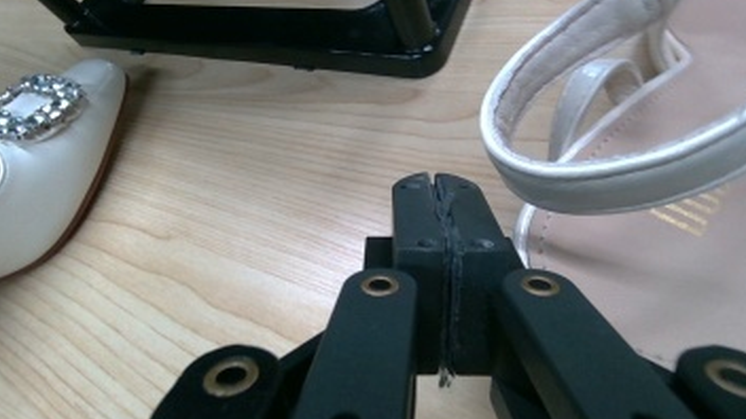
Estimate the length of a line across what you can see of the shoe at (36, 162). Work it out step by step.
Real size ≈ 9.2 cm
Edge pixels: (36, 77), (36, 263)
Size in the image = 263 - 77 = 186 px
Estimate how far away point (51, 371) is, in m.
0.192
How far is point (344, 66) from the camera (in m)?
0.219
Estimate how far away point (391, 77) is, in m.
0.212
